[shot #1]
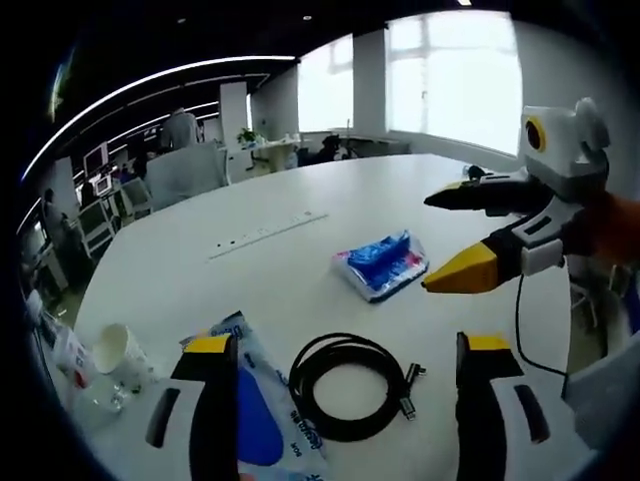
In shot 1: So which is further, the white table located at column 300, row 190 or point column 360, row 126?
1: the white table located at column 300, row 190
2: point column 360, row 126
2
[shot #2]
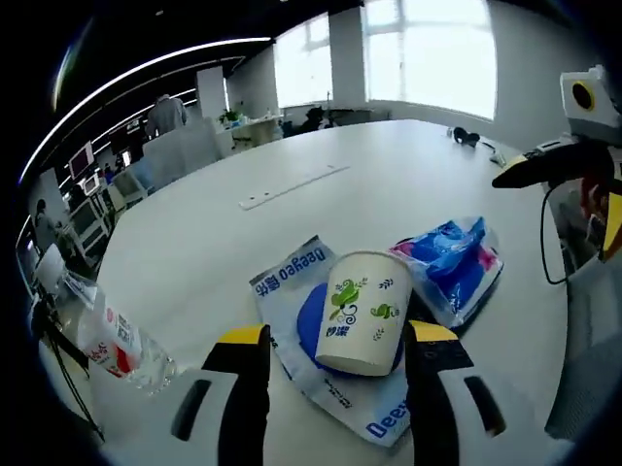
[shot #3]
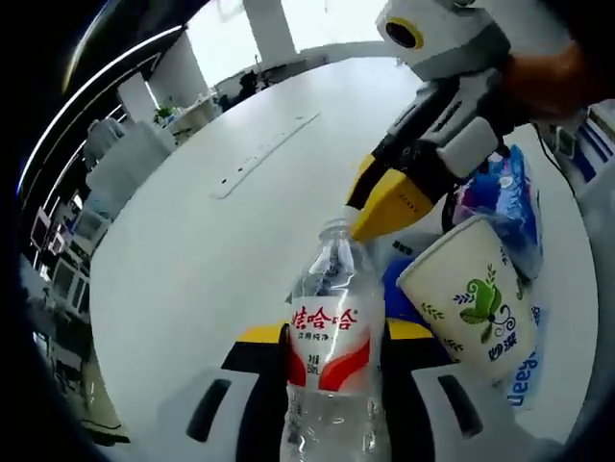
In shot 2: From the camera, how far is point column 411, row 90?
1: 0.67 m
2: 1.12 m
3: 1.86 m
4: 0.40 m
3
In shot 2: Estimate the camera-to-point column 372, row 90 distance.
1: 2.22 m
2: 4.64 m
1
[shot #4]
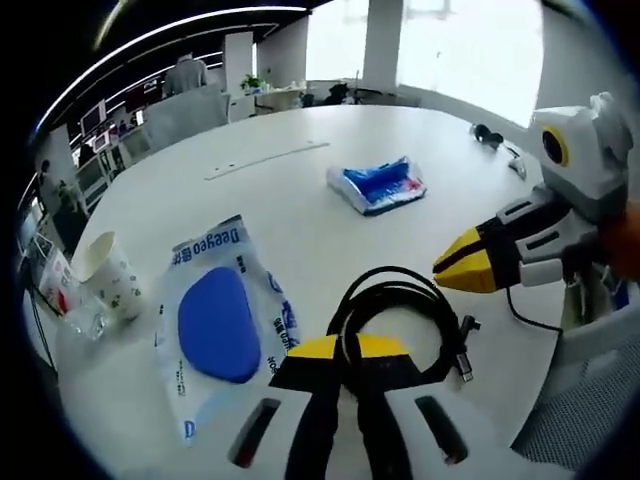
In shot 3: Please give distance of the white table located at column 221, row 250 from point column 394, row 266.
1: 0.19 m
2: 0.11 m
1
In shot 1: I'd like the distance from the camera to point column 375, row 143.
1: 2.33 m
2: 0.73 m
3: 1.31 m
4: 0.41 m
1
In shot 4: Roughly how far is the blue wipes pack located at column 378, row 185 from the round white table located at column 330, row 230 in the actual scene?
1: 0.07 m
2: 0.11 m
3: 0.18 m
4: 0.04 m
2
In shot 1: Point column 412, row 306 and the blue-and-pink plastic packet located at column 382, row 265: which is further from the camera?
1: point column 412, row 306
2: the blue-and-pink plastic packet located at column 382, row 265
2
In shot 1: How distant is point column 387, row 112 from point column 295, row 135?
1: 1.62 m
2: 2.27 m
1
